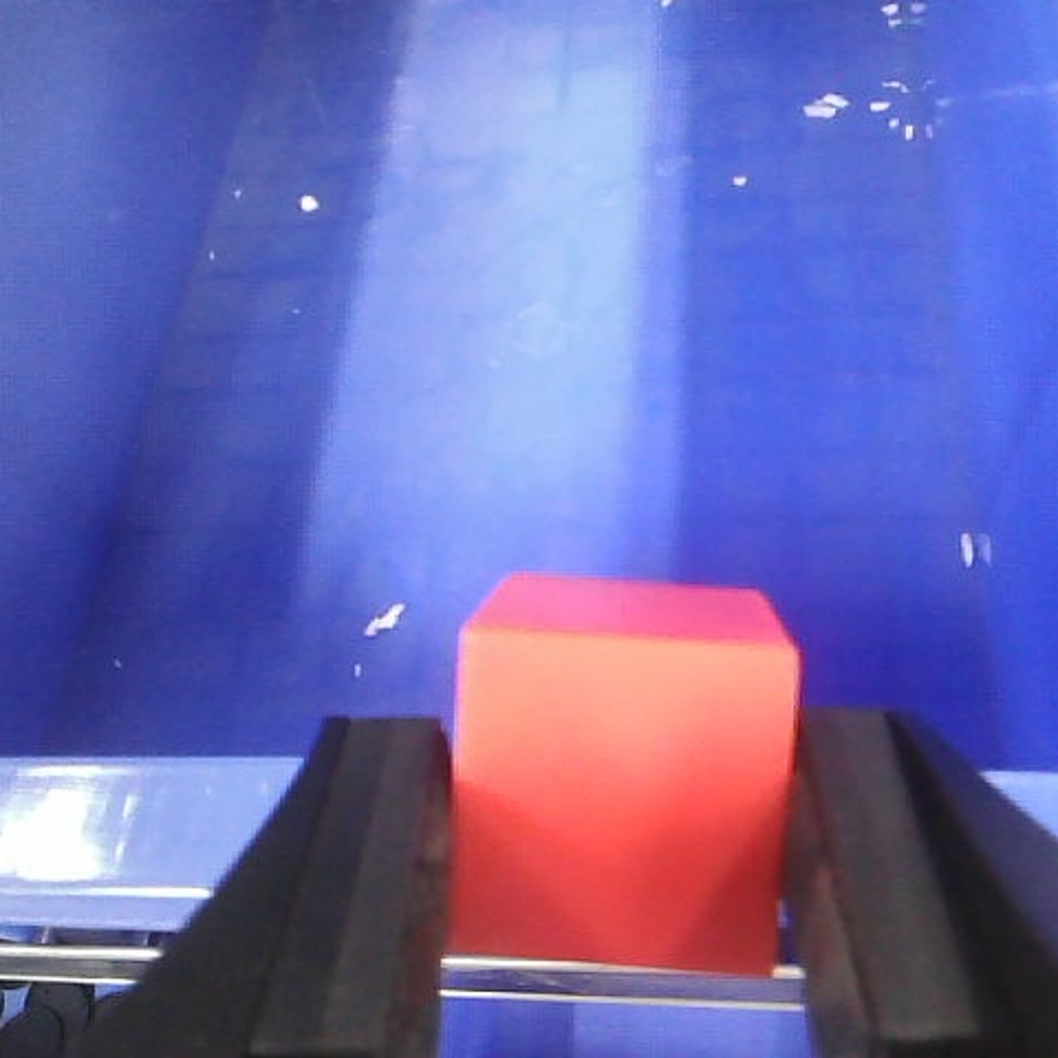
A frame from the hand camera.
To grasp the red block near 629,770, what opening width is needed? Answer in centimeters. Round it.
3 centimeters

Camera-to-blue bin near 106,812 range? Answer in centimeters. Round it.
18 centimeters

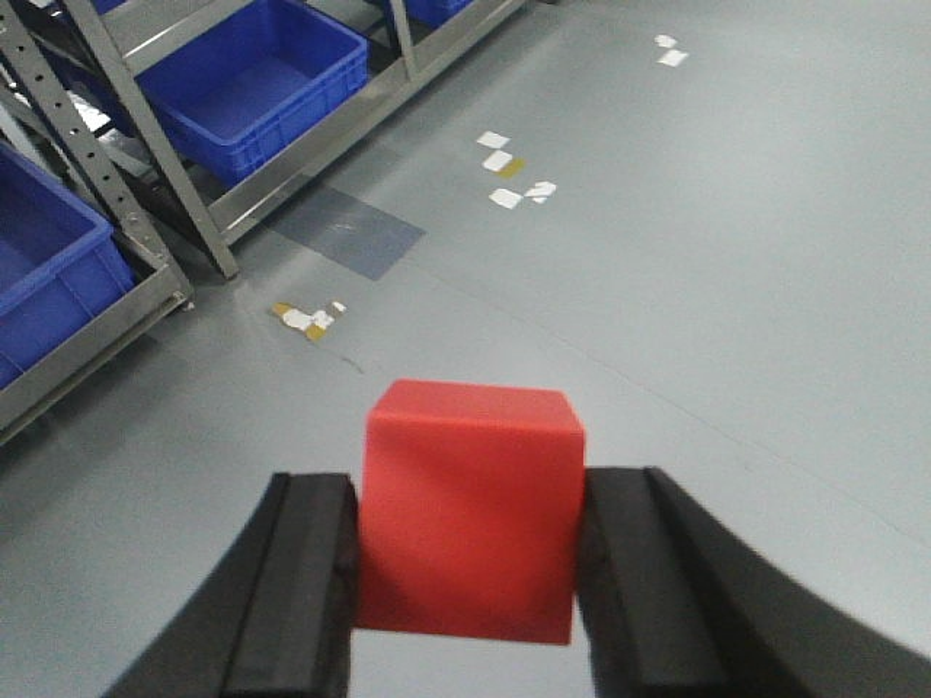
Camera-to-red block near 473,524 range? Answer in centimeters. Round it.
10 centimeters

